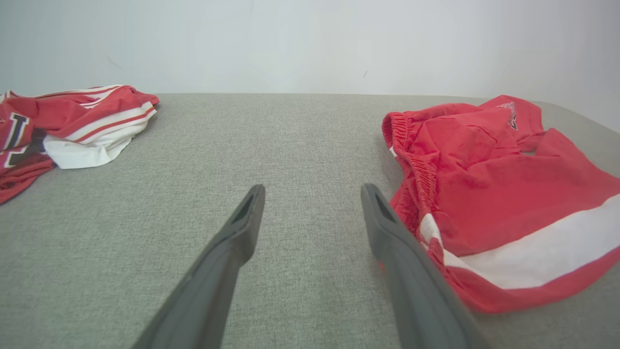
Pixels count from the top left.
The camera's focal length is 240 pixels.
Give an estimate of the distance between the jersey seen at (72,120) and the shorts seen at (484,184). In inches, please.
16.6 inches

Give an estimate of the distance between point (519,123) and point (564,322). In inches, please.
11.8 inches

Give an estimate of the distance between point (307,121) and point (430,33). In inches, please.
19.3 inches

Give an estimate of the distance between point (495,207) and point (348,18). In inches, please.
20.8 inches

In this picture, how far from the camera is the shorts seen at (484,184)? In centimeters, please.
20.9 centimeters

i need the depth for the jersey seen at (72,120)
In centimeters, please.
23.9 centimeters

